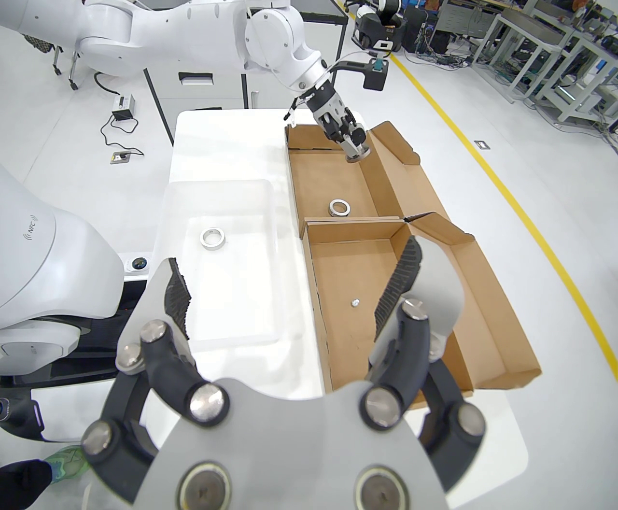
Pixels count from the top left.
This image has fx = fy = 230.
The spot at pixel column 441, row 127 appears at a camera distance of 2.1 m.
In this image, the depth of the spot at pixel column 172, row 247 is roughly 0.5 m.
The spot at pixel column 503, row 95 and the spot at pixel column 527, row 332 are 3.1 m apart.
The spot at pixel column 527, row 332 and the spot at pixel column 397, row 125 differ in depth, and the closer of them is the spot at pixel column 527, row 332.
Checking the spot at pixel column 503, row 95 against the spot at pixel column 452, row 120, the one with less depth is the spot at pixel column 452, row 120.
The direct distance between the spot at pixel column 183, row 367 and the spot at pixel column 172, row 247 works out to 0.5 m.
